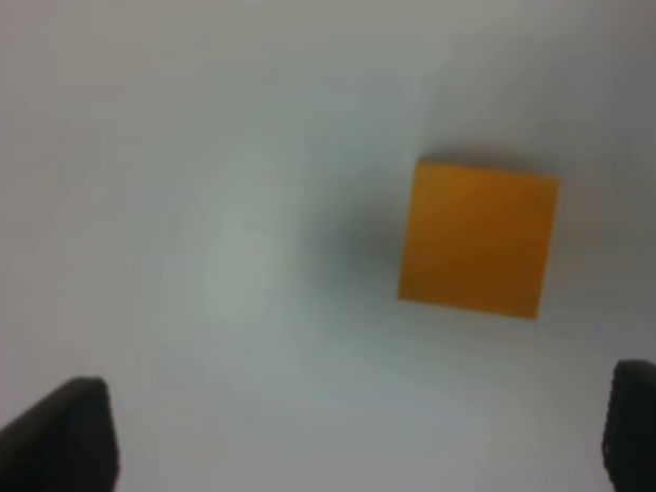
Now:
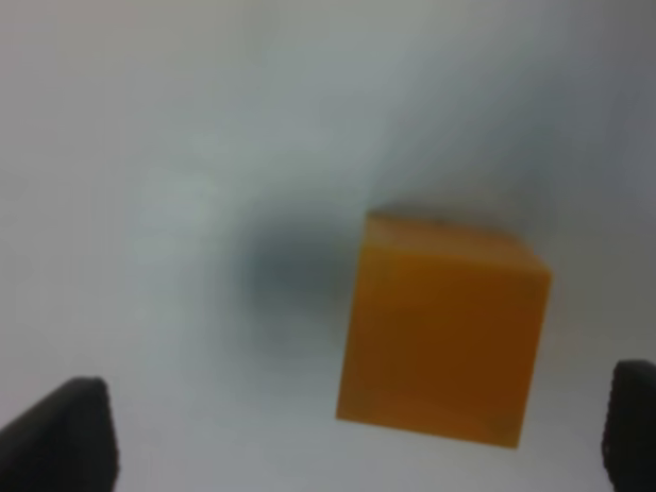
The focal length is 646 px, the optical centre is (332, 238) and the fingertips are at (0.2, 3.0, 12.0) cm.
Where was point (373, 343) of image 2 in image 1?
[425, 240]
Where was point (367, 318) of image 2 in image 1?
[420, 220]
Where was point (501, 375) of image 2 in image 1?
[521, 261]
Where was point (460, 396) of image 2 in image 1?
[491, 279]
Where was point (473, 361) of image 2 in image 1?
[500, 251]
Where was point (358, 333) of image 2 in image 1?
[414, 232]
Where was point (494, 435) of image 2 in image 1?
[517, 308]
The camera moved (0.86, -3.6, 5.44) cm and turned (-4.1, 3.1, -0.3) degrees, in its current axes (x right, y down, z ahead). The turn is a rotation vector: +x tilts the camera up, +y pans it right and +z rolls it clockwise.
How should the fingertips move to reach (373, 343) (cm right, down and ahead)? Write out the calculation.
In image 1: (425, 240)
Lens distortion: small
Without the rotation = (425, 240) rotated by (4.1, -3.1, 0.3) degrees = (390, 194)
Parallax in y = 194 - 343 = -149 px
Pixels from centre = 194 - 238 = -44 px
Depth = (focal length · move down - pixels from centre · move ahead) / parallax = (646 · (-3.6) - (-44) · 5.44) / (-149) = (-2325.6 - (-239.36)) / (-149) = -2086.24 / (-149) = 14.0 cm
Right of the camera = (x - centre x) · depth / focal length = (373 - 332) · 14.0 / 646 = 0.9 cm
Down from the camera = (y - centre y) · depth / focal length = (343 - 238) · 14.0 / 646 = 2.3 cm
Offset = (right, down, depth) - fingertips = (0.9, 2.3, 14.0) - (0.2, 3.0, 12.0) = (0.7, -0.7, 2.0) cm
Between the fingers? no
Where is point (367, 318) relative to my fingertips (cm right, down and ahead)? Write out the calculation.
In image 1: (420, 220)
Lens distortion: small
Without the rotation = (420, 220) rotated by (4.1, -3.1, 0.3) degrees = (385, 174)
Parallax in y = 174 - 318 = -144 px
Pixels from centre = 174 - 238 = -64 px
Depth = (focal length · move down - pixels from centre · move ahead) / parallax = (646 · (-3.6) - (-64) · 5.44) / (-144) = (-2325.6 - (-348.16)) / (-144) = -1977.44 / (-144) = 13.7 cm
Right of the camera = (x - centre x) · depth / focal length = (367 - 332) · 13.7 / 646 = 0.7 cm
Down from the camera = (y - centre y) · depth / focal length = (318 - 238) · 13.7 / 646 = 1.7 cm
Offset = (right, down, depth) - fingertips = (0.7, 1.7, 13.7) - (0.2, 3.0, 12.0) = (0.5, -1.3, 1.7) cm
Between the fingers? no
